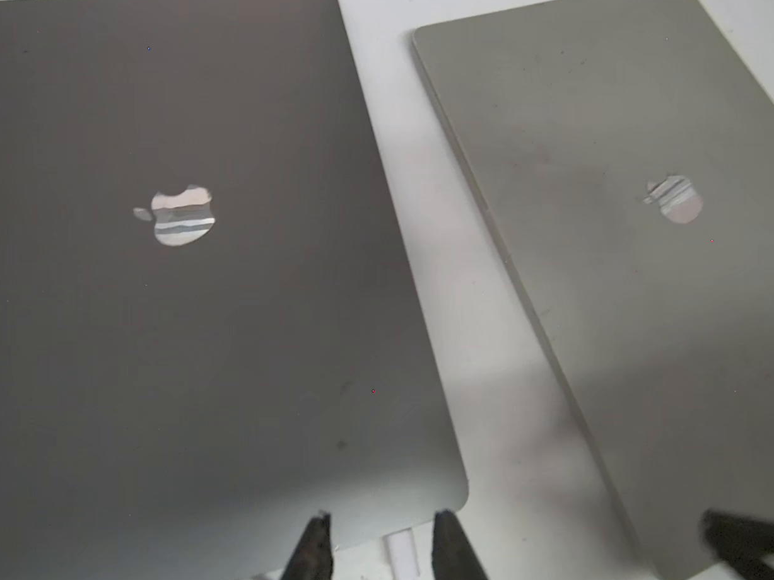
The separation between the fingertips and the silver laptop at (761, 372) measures 22.2cm.
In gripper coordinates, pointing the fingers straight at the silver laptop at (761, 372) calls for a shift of 19.0cm right and 4.0cm down.
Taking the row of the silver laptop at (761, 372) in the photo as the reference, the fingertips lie below it.
